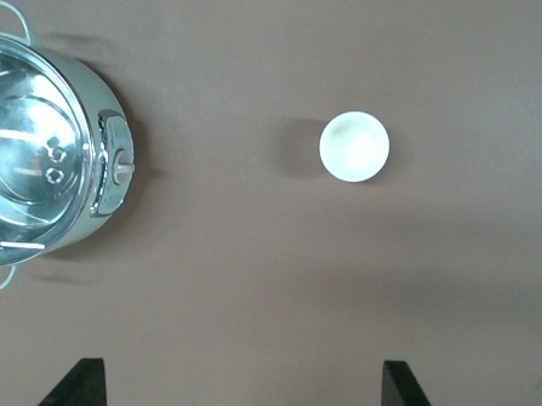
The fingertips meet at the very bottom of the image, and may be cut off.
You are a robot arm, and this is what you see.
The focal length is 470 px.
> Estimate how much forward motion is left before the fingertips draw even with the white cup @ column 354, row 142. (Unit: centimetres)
40.1
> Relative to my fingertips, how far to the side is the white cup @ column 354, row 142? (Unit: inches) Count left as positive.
-4.2
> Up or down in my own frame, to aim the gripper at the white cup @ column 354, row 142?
up
